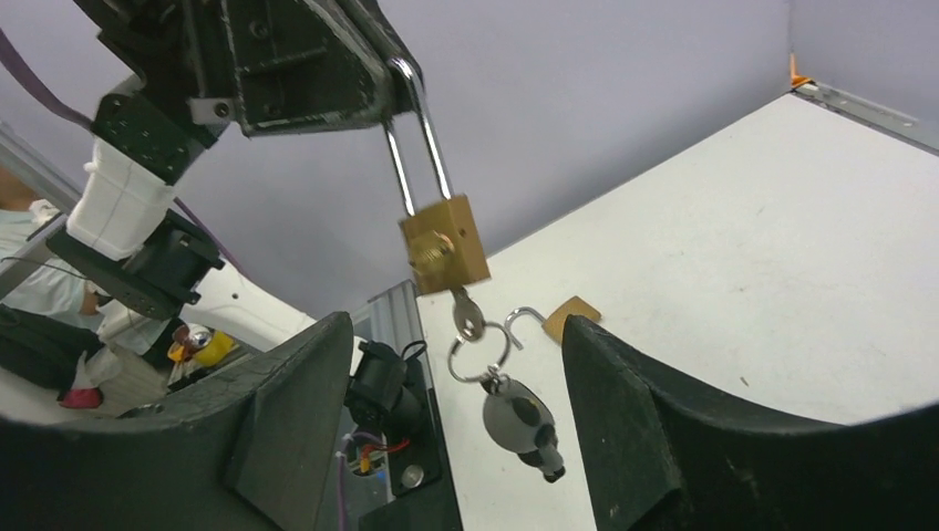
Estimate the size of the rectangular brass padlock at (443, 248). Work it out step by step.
Physical size ≈ 2.5 cm
Edge pixels: (431, 205), (455, 288)
Size in the image = √((455 − 431)² + (288 − 205)²) = 86 px
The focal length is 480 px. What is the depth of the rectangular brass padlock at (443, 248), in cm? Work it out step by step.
Distance from the camera = focal length × physical size / size in the image = 480 × 2.5 / 86 = 14.0 cm
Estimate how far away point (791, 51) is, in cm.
78.0
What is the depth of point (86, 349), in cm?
220.7
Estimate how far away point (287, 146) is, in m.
0.70
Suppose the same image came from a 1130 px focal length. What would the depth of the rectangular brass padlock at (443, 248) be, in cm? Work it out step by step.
Distance from the camera = focal length × physical size / size in the image = 1130 × 2.5 / 86 = 32.8 cm
